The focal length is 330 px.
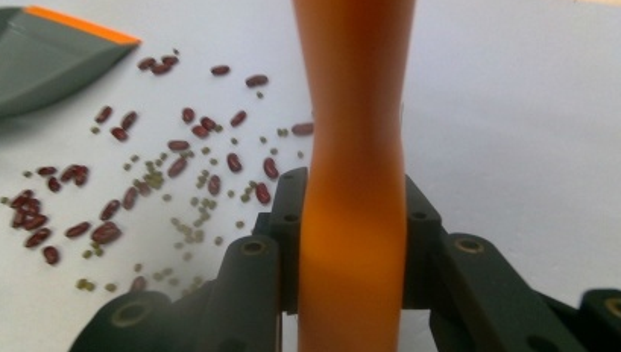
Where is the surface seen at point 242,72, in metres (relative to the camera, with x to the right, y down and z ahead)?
(-0.056, -0.086, 0.272)

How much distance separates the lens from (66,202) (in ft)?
0.78

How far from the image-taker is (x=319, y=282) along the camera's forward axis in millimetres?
75

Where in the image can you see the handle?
(354, 106)

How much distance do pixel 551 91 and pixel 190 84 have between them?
268mm

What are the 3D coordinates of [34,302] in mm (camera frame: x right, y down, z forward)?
(-172, 79, 205)

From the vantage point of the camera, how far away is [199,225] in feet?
0.69

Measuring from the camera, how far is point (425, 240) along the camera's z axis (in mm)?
78

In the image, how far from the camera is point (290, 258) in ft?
0.26

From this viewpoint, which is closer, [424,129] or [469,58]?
[424,129]

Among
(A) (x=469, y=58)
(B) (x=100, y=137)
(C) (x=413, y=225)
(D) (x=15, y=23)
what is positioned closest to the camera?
(C) (x=413, y=225)

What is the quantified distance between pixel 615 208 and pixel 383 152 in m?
0.18

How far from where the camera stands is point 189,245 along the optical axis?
0.21m

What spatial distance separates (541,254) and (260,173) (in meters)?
0.17

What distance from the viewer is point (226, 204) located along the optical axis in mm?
216

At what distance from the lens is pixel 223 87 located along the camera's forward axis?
0.27 metres

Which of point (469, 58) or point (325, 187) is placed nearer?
point (325, 187)

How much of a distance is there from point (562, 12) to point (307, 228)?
0.951 feet
